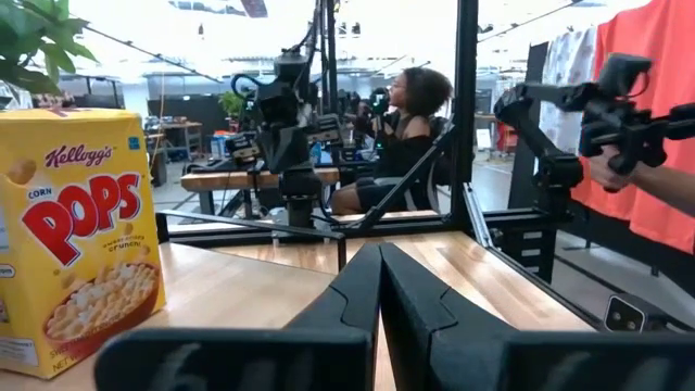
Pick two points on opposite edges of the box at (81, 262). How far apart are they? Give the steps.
Real size ≈ 12.6 cm
Opposite edges: (81, 110), (81, 358)
Size in the image = 358 - 110 = 248 px
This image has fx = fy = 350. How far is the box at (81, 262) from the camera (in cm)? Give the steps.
Distance from the camera = focal length · real size / size in the image = 350 · 12.6 / 248 = 17.8 cm
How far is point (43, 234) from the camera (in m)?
0.159
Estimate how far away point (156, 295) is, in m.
0.222
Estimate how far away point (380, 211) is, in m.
0.786
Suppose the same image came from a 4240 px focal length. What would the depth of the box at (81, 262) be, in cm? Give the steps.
Distance from the camera = focal length · real size / size in the image = 4240 · 12.6 / 248 = 215.4 cm
